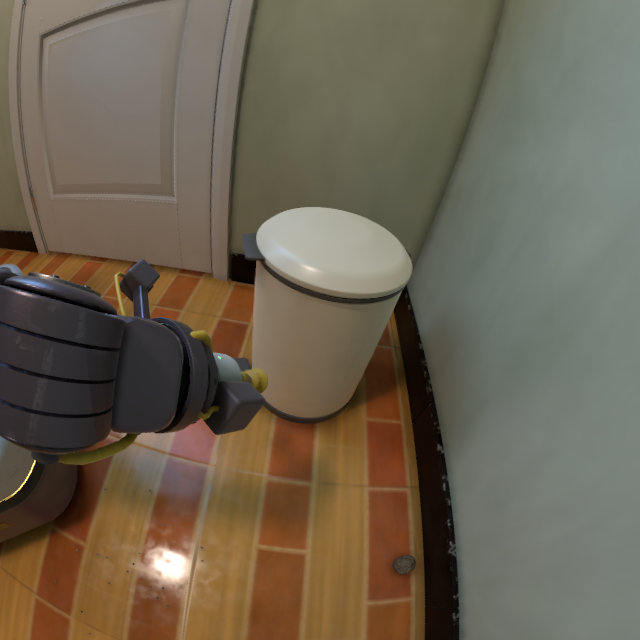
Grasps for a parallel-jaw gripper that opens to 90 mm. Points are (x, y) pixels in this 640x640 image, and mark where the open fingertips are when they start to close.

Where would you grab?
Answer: [[402, 550], [402, 579]]

